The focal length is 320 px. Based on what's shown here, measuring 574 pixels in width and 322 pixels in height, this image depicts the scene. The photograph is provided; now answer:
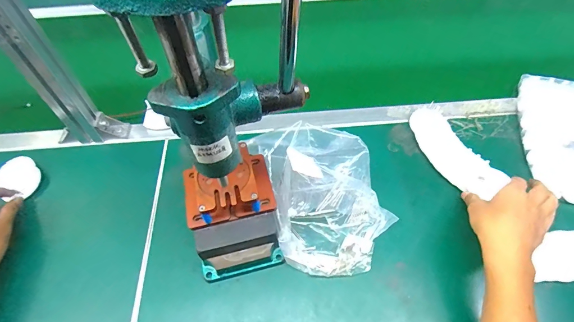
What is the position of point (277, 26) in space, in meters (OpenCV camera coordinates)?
(-0.024, -0.331, 0.776)

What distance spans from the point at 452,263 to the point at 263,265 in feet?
0.837

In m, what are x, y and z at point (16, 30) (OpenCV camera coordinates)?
(-0.312, -0.151, 0.364)

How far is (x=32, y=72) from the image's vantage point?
0.418 m

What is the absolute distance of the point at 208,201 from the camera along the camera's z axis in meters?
0.375

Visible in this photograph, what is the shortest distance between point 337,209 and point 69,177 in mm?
425

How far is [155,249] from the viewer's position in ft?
1.467

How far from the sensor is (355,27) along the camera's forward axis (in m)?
0.874

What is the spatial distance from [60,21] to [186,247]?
598mm

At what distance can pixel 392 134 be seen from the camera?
1.826 feet

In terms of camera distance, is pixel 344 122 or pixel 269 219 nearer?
pixel 269 219

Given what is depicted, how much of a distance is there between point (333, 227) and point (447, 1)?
766 mm

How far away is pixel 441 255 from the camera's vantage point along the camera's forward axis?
0.433 metres

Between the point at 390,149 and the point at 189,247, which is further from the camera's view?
the point at 390,149

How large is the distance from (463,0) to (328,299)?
2.870ft

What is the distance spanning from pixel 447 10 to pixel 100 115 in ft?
2.939

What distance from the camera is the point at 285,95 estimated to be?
0.287m

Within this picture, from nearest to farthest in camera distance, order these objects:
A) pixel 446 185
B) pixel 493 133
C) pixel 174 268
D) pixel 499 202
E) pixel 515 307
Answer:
pixel 515 307, pixel 499 202, pixel 174 268, pixel 446 185, pixel 493 133

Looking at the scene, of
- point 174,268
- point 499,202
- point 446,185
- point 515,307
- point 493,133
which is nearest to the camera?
point 515,307

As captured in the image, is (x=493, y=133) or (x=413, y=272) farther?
(x=493, y=133)

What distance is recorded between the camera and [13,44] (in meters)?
0.371

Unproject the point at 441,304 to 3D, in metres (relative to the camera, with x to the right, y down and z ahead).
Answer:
(0.194, 0.180, 0.397)

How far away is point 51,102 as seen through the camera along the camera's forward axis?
476 mm
